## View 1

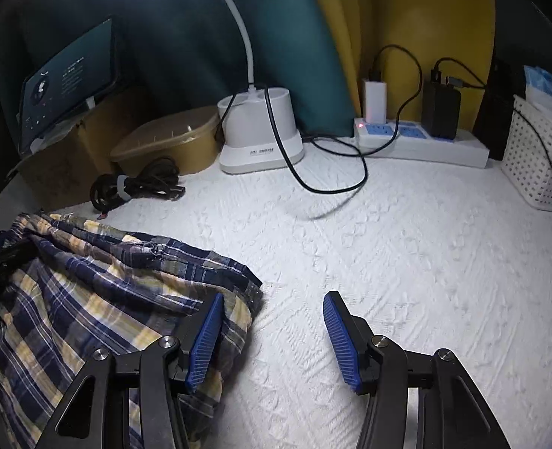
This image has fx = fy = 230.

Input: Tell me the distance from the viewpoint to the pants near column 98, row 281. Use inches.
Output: About 4.4 in.
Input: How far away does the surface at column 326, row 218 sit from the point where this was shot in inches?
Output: It's roughly 7.5 in from the lens.
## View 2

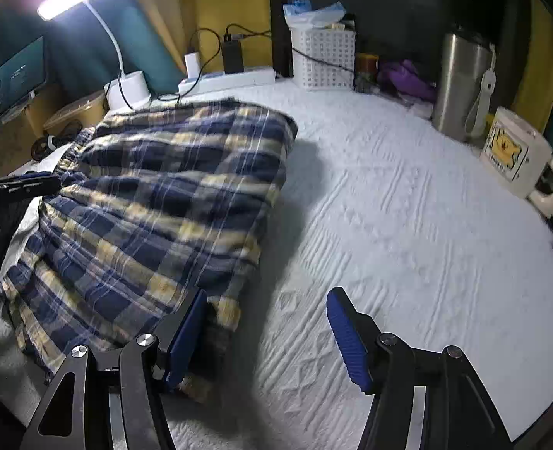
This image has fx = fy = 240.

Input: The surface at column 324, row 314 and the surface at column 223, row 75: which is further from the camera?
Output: the surface at column 223, row 75
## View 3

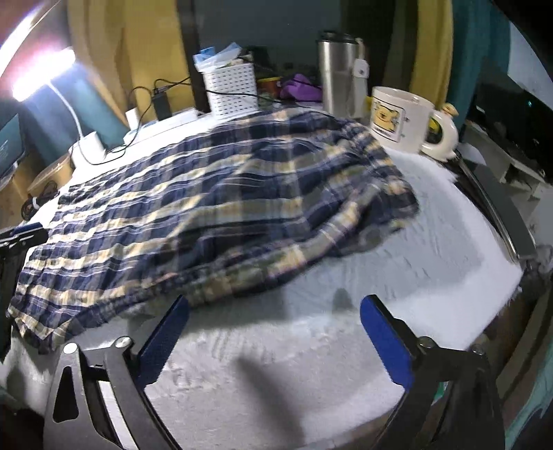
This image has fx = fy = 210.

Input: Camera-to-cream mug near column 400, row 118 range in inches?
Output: Somewhere near 8.5 in.
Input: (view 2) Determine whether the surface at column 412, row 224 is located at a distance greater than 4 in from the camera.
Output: Yes.
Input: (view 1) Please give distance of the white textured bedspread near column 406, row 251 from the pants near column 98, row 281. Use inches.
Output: Approximately 8.4 in.
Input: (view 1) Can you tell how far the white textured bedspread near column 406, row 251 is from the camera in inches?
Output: It's about 6.0 in away.
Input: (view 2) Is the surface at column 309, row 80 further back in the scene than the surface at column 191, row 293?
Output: Yes.
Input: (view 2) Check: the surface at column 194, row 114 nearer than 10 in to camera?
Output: Yes.
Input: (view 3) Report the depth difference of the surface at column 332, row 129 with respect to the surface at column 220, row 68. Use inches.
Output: That's about -3.9 in.
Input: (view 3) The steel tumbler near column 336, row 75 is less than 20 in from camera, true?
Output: Yes.
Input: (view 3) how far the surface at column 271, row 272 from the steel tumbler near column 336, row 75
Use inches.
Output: I'd say 12.4 in.
